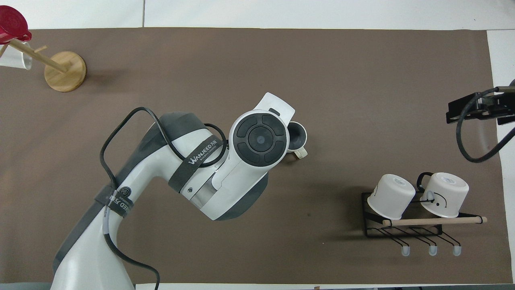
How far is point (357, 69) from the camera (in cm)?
88.1
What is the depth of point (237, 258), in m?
0.817
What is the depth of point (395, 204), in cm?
69.6
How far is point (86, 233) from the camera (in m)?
0.318
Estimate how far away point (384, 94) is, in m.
0.876
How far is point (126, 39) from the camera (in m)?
0.892
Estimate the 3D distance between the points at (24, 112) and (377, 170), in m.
1.126
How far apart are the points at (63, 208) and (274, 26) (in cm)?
87.2
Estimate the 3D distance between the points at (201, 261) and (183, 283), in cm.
8.4
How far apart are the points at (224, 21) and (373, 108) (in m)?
0.559
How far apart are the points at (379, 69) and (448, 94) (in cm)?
23.3
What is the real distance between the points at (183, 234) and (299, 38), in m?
0.711
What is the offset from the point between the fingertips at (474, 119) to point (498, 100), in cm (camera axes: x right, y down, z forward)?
-3.9, -1.8, -9.6
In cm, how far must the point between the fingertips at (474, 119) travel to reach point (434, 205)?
30.8
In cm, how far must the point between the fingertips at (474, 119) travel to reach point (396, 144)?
35.8
